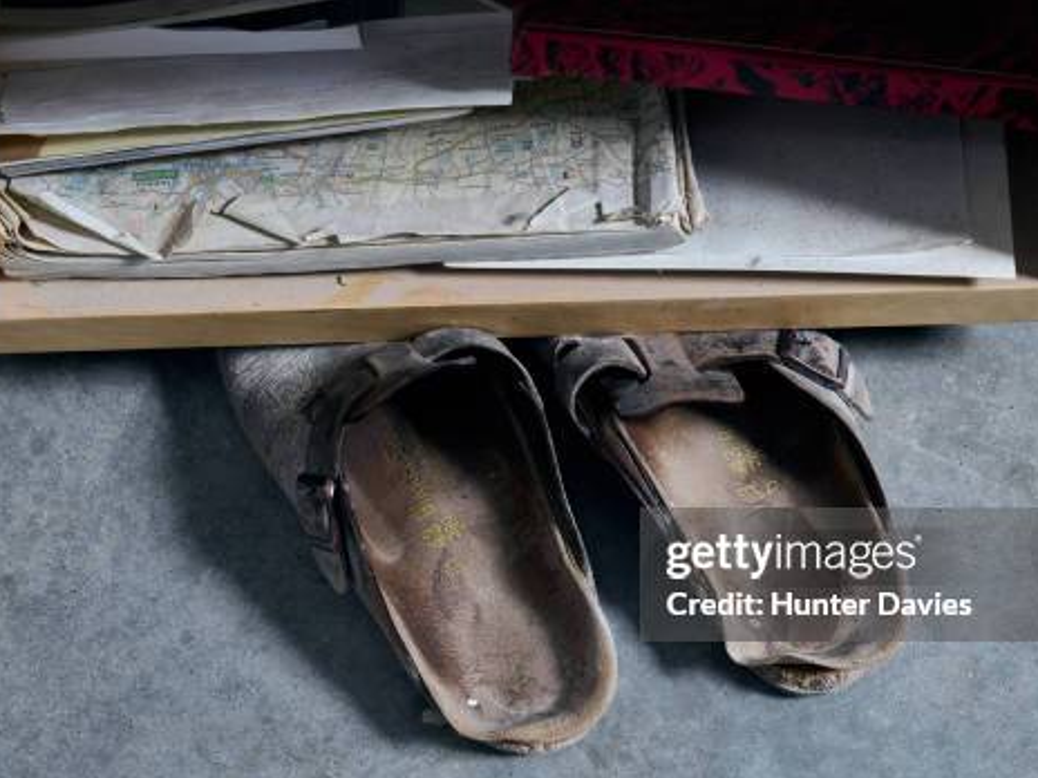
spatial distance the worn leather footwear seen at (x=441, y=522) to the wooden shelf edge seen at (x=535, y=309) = 112 millimeters
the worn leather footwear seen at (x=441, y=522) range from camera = 1030 millimeters
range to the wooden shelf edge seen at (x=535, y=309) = 1006 millimeters
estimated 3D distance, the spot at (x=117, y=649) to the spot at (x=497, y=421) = 209 millimeters
